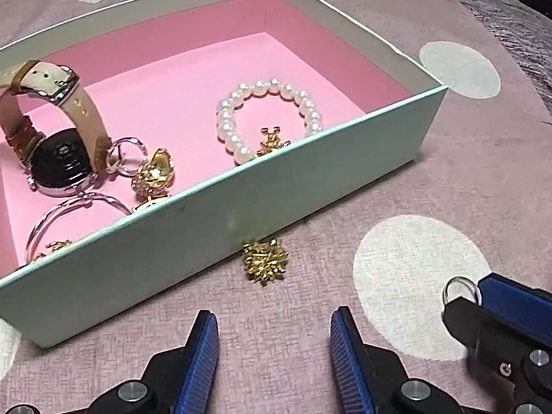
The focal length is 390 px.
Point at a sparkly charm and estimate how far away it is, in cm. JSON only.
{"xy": [263, 256], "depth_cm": 15.0}
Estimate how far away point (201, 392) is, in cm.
9.4
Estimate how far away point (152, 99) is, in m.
0.204
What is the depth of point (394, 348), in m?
0.135
